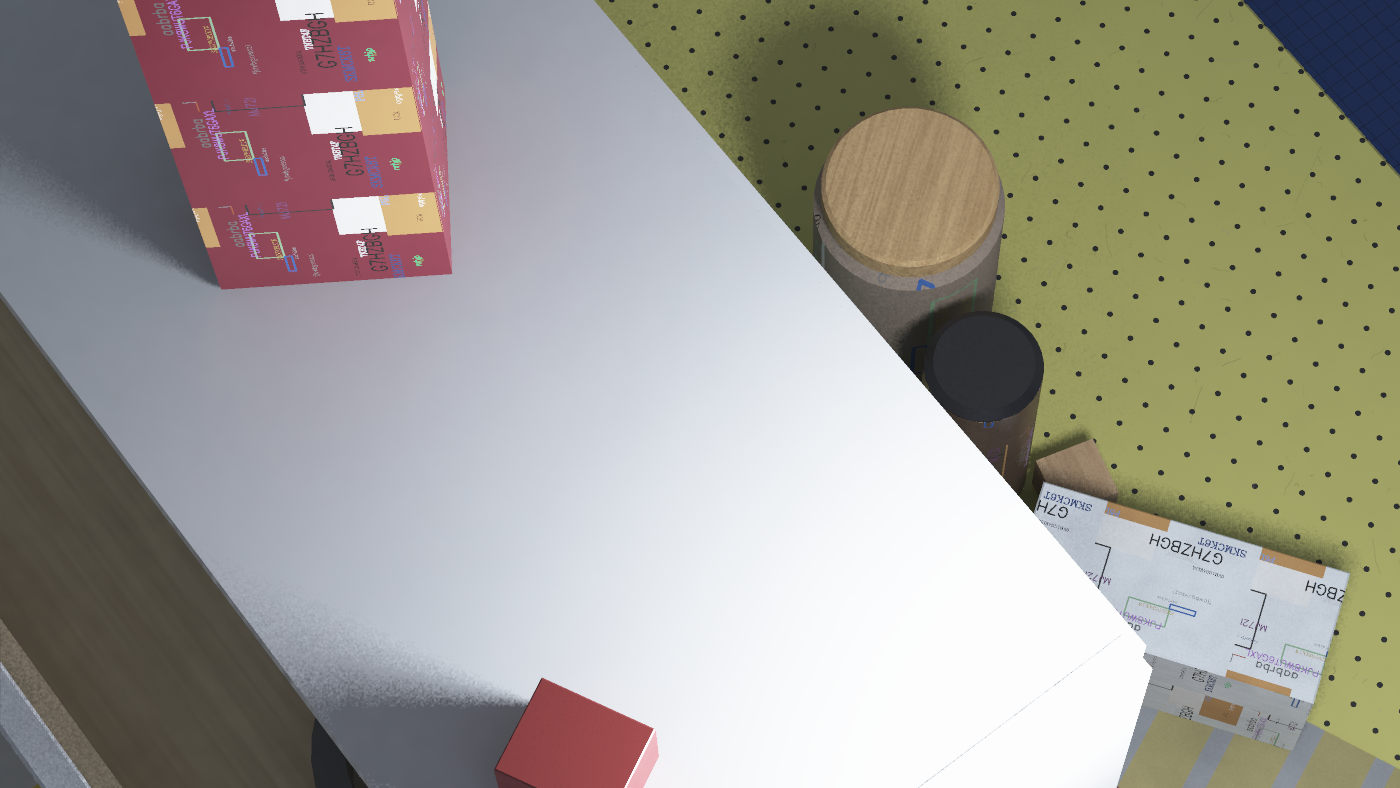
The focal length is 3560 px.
<question>Can you see whether the surface at (1058, 583) or the box at (1207, 613) is farther from the camera?</question>
<answer>the box at (1207, 613)</answer>
<question>How far away from the viewer does the can at (989, 386) sit?</question>
<answer>5.1 feet</answer>
<question>Report the depth value at the surface at (1013, 345).</question>
<answer>5.1 feet</answer>
<question>Which is more close to camera, the surface at (210, 462) or the jar at (910, 223)?</question>
<answer>the surface at (210, 462)</answer>
<question>Looking at this photo, what's the depth of the surface at (1048, 513)?</question>
<answer>5.2 feet</answer>
<question>Q: distance between the box at (1207, 613) and the jar at (910, 223)?</question>
<answer>0.7 feet</answer>
<question>What is the distance between the camera and the surface at (250, 667)?</question>
<answer>3.9 feet</answer>
<question>Estimate depth: the surface at (1261, 654).</question>
<answer>5.2 feet</answer>
